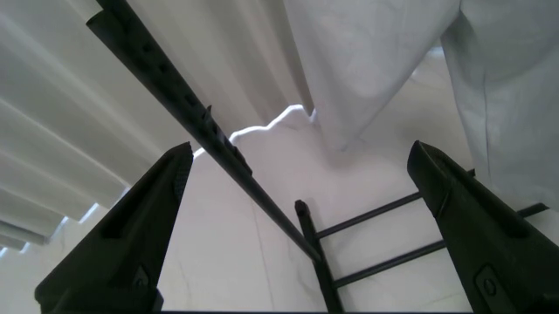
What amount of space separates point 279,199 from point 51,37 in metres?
0.801

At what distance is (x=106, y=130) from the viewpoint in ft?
3.330

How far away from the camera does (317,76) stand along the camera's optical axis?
479mm

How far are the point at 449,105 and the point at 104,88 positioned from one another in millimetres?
1121

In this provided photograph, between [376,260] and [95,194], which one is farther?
[95,194]

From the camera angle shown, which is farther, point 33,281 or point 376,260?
point 33,281

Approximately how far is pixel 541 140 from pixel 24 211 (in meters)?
1.588

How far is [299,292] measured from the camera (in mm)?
737

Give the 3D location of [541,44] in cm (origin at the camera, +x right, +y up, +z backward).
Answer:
(29.9, 12.8, -31.0)

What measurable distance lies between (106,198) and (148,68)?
3.693ft

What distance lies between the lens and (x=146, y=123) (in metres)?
1.026

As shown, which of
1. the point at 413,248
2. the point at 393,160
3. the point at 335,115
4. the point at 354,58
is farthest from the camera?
the point at 393,160

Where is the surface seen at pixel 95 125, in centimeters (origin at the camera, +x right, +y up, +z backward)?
(-63.8, 11.6, -98.4)

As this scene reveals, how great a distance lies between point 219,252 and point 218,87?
56.3cm

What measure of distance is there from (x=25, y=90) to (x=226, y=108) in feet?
2.008

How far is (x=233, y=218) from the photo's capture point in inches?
37.56

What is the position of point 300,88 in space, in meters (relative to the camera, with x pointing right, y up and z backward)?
(0.093, 0.263, -1.063)

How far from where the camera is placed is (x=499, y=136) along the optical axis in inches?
16.85

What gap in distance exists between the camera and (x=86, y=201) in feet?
3.854

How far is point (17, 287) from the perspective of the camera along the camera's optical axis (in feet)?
3.645

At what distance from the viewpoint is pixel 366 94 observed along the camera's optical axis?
0.438m

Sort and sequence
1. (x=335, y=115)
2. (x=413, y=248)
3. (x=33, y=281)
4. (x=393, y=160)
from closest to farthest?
(x=335, y=115) < (x=413, y=248) < (x=393, y=160) < (x=33, y=281)
